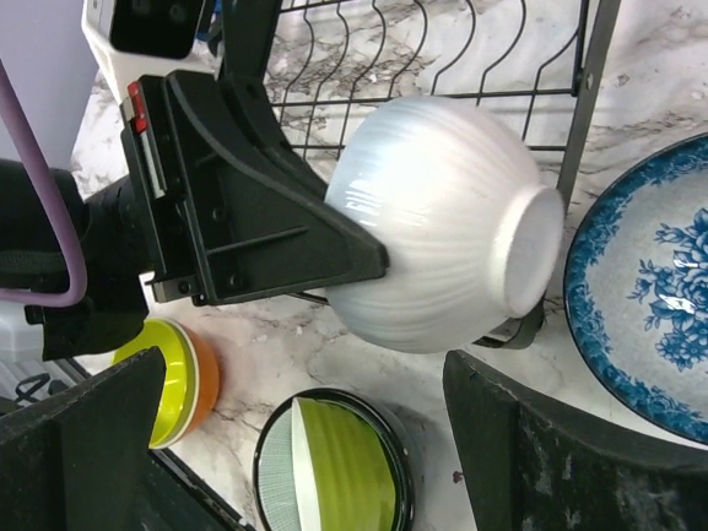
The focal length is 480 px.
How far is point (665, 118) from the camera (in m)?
0.282
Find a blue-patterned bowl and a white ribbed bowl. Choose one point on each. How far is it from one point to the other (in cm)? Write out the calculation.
Blue-patterned bowl: pixel (636, 282), depth ≈ 22.8 cm
White ribbed bowl: pixel (433, 177), depth ≈ 17.3 cm
Offset across the image ≈ 11.6 cm
Depth offset = 22.8 - 17.3 = 5.5 cm
Distance = √(offset across the image² + depth offset²) = √(11.6² + 5.5²) = 12.8 cm
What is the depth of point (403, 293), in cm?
18.4
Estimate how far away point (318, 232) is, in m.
0.185
